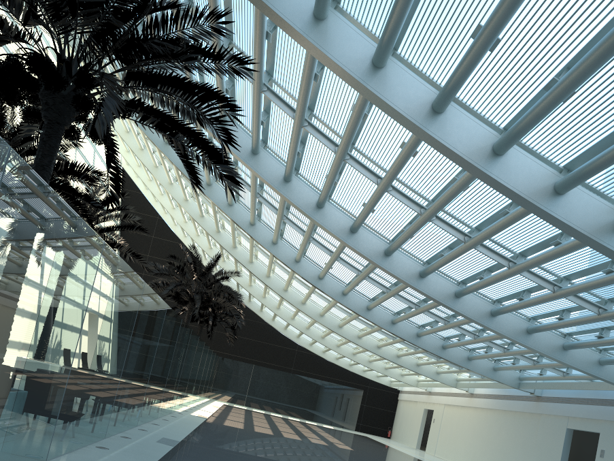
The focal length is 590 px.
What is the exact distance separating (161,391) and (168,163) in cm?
1127

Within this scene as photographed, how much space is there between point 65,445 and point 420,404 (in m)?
27.9

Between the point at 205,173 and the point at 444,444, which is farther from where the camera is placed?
the point at 444,444

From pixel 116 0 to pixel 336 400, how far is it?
31.0 metres

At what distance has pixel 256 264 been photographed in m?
25.8

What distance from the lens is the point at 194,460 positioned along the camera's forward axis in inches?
366

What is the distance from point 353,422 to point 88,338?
30589 millimetres

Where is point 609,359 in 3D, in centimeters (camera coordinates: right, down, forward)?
(698, 294, 1330)

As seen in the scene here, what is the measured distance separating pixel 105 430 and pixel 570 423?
46.5 feet

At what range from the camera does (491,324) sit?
13657mm

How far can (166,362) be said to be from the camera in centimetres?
1427

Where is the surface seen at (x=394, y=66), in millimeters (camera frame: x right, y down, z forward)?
(1128, -2060, 8120)

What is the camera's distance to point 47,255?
547 centimetres

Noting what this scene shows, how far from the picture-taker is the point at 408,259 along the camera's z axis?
545 inches

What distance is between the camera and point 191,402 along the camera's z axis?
2347 centimetres

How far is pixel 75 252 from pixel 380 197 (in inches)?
254

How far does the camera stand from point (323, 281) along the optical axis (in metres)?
19.7

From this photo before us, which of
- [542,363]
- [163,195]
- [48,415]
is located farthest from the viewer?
[163,195]

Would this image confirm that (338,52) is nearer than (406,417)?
Yes

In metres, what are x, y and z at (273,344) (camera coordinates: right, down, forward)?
(-2.15, 7.22, 37.47)

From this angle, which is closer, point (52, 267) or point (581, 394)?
point (52, 267)

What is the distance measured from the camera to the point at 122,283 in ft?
27.6

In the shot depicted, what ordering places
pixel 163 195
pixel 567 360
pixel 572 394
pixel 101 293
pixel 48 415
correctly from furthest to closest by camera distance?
pixel 163 195 → pixel 572 394 → pixel 567 360 → pixel 101 293 → pixel 48 415
